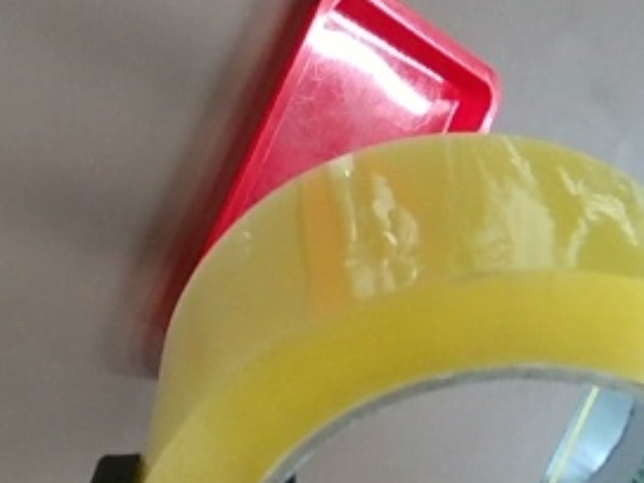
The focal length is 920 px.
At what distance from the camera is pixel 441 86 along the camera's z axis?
825 millimetres

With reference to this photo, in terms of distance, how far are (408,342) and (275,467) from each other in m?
0.026

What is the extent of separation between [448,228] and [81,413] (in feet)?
1.980

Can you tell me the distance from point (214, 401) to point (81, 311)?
546 millimetres

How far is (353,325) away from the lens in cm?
12.2

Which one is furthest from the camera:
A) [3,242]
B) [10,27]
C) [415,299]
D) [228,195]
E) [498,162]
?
[228,195]

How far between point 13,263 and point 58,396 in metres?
0.121

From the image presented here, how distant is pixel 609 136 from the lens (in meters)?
1.104

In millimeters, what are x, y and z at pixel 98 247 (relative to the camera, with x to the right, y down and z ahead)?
(-157, 4, 636)

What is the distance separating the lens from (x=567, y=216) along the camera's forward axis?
13.5cm

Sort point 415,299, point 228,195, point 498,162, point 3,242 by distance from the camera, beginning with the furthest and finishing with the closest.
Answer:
point 228,195, point 3,242, point 498,162, point 415,299

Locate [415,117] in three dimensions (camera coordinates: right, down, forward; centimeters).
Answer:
(8.2, -11.2, 82.0)

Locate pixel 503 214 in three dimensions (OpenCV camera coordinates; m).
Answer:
(0.026, -0.004, 0.134)

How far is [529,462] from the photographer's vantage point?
4.259ft

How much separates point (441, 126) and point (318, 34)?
0.205 meters

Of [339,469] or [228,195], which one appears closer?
[228,195]

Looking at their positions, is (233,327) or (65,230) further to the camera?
(65,230)

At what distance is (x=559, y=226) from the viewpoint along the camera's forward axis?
0.132 metres

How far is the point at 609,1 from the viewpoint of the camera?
98.5 cm

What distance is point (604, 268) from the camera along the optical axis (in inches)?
4.82

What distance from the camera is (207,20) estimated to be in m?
0.623

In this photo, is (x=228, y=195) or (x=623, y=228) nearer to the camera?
(x=623, y=228)

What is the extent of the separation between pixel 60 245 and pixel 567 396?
2.889ft
